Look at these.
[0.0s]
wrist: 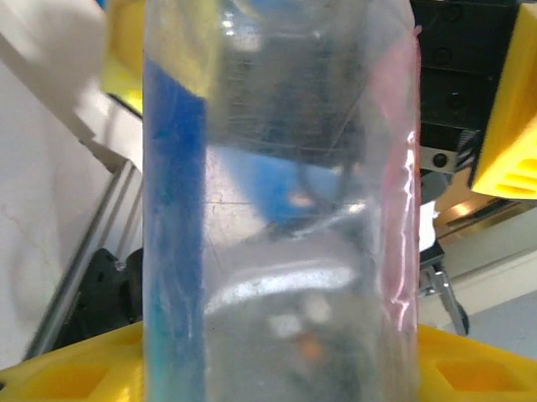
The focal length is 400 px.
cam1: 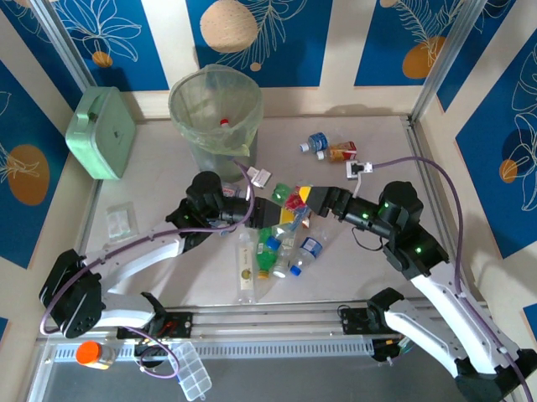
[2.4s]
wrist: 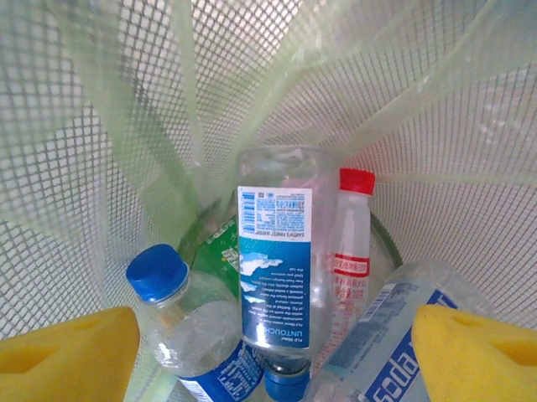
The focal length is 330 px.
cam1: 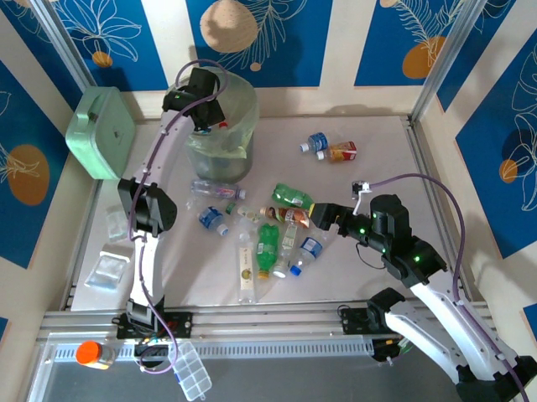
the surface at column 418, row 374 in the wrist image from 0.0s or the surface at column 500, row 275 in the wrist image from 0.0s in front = The surface at column 418, row 374 in the wrist image from 0.0s
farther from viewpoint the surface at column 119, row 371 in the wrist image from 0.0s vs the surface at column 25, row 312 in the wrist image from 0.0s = The surface at column 25, row 312 in the wrist image from 0.0s
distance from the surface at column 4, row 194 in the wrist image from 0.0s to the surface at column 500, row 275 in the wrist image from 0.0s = 2303 mm
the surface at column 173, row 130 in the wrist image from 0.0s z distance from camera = 69 mm
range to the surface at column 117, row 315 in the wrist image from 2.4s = 85 mm
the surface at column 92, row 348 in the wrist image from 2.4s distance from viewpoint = 73 mm
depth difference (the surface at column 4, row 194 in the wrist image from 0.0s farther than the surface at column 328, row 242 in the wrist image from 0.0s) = 352 mm
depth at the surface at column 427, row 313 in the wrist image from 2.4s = 86 mm
